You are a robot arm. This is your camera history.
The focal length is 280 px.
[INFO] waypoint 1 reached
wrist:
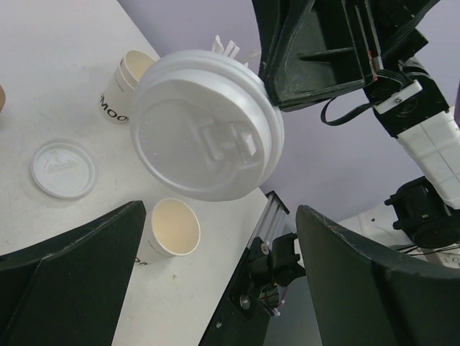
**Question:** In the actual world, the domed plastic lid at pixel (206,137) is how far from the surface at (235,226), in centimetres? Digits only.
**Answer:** 56.3

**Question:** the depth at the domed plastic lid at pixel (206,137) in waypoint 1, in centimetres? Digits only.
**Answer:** 14.3

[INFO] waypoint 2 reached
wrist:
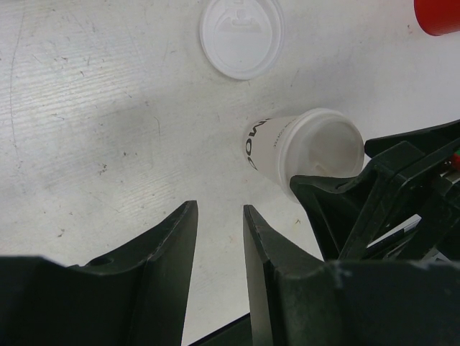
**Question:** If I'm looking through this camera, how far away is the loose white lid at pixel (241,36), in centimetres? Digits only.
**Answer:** 30.0

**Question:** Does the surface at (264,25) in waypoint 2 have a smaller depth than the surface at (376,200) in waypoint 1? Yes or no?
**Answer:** yes

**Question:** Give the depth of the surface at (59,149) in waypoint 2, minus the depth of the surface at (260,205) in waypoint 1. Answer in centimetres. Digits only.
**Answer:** -54.3

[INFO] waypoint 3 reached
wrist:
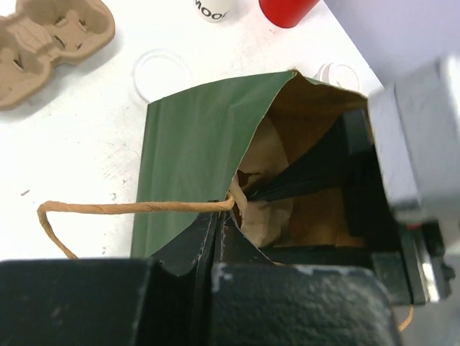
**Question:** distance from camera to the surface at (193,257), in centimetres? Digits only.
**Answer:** 7.8

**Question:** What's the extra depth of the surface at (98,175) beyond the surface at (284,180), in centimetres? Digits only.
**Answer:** 22.9

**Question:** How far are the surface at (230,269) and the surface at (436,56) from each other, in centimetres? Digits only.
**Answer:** 79.0

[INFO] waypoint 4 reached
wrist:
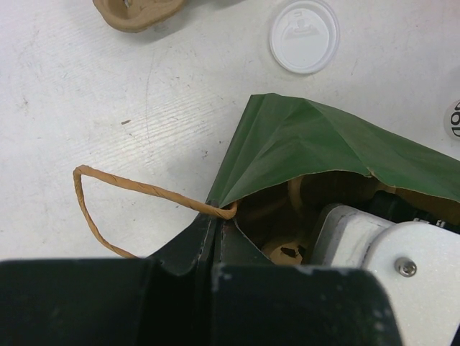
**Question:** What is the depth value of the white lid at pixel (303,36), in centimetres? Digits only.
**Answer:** 37.6

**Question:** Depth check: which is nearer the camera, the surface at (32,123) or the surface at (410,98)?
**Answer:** surface at (32,123)

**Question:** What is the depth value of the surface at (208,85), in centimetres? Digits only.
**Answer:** 37.9

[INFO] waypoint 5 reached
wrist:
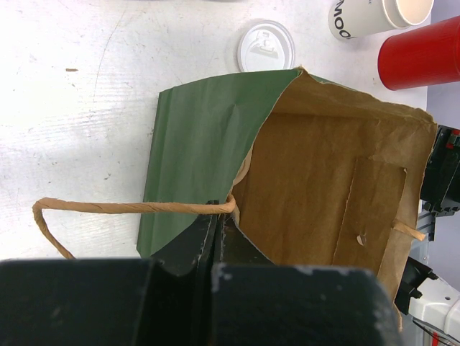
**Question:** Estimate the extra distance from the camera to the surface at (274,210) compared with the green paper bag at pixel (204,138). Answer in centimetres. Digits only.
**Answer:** 10.7

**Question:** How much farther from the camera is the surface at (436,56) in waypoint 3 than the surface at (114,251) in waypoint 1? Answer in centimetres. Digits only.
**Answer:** 50.2

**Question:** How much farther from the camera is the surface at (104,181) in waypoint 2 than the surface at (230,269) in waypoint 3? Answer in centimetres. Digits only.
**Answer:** 26.1

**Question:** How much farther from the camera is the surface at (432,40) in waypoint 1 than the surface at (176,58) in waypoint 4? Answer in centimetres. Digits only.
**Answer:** 20.3

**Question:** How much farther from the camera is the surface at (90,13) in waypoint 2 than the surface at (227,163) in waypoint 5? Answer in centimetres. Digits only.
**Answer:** 10.7

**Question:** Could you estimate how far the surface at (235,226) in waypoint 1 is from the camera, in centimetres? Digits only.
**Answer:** 68.8

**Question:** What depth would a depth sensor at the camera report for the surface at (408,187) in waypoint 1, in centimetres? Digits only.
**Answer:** 44.6

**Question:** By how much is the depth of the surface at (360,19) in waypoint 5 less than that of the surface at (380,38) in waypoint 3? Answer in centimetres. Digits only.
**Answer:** 23.3

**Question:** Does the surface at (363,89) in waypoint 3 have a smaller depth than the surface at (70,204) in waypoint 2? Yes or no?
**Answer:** no

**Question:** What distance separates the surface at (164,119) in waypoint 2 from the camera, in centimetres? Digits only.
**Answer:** 30.1

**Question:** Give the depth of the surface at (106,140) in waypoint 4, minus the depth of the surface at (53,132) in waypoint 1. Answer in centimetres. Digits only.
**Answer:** -8.1

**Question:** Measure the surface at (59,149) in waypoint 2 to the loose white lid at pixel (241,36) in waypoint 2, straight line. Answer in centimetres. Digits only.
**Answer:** 21.7

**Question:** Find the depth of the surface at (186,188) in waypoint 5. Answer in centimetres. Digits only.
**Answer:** 20.6

